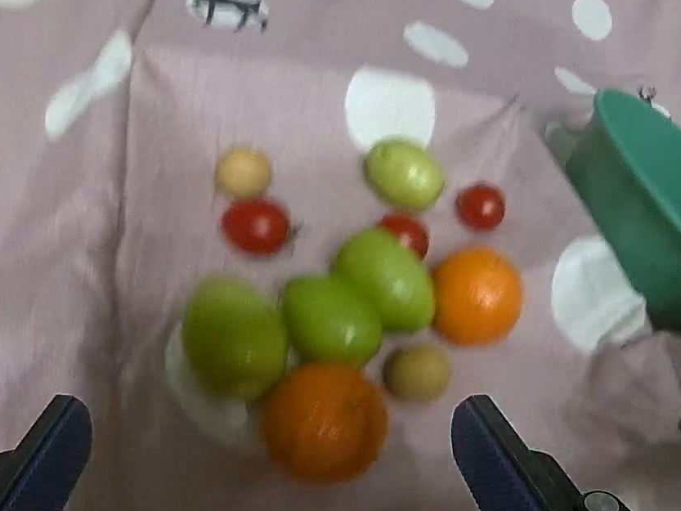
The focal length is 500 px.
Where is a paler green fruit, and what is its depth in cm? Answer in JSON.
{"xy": [235, 338], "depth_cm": 16.8}
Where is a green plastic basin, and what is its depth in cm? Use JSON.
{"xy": [679, 228], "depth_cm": 20.8}
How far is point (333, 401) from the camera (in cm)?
15.6
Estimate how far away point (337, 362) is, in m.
0.171
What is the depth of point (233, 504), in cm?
15.5
